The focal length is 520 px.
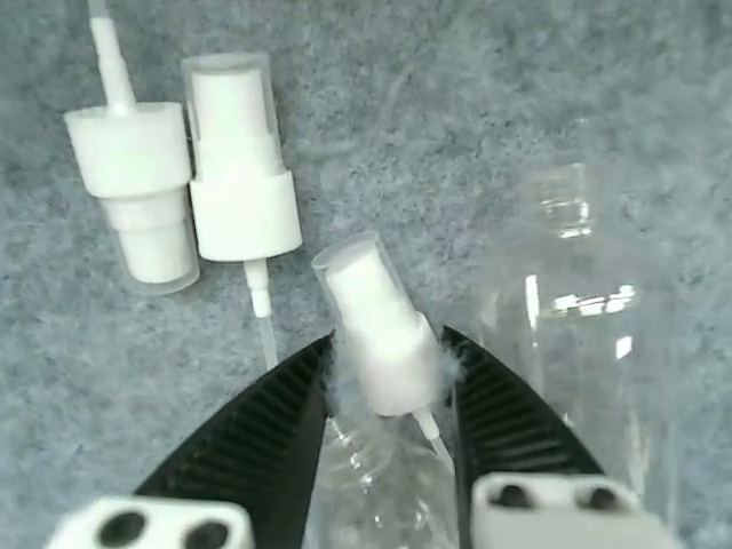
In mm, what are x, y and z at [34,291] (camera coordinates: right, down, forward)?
(-88, 4, 137)

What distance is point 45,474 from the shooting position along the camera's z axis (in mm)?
160

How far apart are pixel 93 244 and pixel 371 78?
0.266 ft

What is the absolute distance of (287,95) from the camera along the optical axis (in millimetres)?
118

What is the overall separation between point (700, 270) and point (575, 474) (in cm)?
7.5

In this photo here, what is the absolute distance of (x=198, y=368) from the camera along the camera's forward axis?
144 millimetres

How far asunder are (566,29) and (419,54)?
0.032 m

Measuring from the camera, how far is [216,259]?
0.364 ft

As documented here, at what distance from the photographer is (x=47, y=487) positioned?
161 mm

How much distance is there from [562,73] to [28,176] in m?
0.128

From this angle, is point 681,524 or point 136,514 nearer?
point 136,514

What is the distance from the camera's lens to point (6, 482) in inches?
6.35

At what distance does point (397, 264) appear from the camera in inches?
5.17

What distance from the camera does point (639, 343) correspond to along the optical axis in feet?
0.450

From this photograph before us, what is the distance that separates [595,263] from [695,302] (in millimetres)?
29

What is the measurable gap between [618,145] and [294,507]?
0.341ft

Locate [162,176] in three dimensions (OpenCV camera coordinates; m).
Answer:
(-0.042, -0.020, 0.108)

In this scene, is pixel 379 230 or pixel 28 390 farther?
pixel 28 390

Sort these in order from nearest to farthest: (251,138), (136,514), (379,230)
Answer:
(136,514) < (251,138) < (379,230)

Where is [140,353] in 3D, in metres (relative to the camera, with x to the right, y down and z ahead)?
(-0.062, 0.022, 0.143)

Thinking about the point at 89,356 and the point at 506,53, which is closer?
the point at 506,53

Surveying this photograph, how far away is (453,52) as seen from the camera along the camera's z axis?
114mm

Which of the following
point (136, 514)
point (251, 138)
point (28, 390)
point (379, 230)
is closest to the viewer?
point (136, 514)
